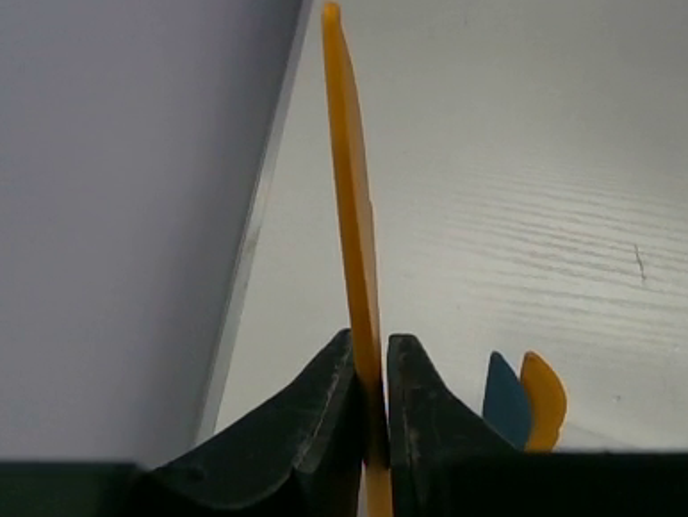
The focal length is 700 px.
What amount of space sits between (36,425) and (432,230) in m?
0.200

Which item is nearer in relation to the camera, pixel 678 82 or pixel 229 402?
pixel 678 82

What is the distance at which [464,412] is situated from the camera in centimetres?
9.6

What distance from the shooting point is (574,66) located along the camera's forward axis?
0.330m

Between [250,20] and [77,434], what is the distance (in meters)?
0.239

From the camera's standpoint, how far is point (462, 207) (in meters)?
0.339

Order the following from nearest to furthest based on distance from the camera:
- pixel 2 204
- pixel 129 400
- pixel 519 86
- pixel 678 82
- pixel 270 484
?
1. pixel 270 484
2. pixel 2 204
3. pixel 678 82
4. pixel 519 86
5. pixel 129 400

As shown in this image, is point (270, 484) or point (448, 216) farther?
point (448, 216)

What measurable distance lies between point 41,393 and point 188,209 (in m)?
0.120

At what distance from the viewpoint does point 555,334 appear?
31.3 cm

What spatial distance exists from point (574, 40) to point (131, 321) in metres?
0.259

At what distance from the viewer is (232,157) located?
40.8cm

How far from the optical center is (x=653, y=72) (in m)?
0.315

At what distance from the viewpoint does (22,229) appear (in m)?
0.289

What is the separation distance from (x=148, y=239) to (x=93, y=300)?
0.143 feet

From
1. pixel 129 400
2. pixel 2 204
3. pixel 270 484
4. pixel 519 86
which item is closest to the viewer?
pixel 270 484

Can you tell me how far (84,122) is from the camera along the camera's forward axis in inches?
12.13

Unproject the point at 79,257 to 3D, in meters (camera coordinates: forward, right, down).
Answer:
(0.319, -0.117, 0.000)

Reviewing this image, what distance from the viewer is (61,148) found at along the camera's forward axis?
30.0 cm

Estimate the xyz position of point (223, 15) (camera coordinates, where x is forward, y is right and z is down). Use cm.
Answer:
(38.1, -6.4, -13.1)

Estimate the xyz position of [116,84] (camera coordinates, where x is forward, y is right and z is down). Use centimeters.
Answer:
(32.2, -10.1, -7.8)

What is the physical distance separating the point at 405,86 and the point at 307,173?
0.069 meters

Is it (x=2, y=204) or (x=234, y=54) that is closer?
(x=2, y=204)
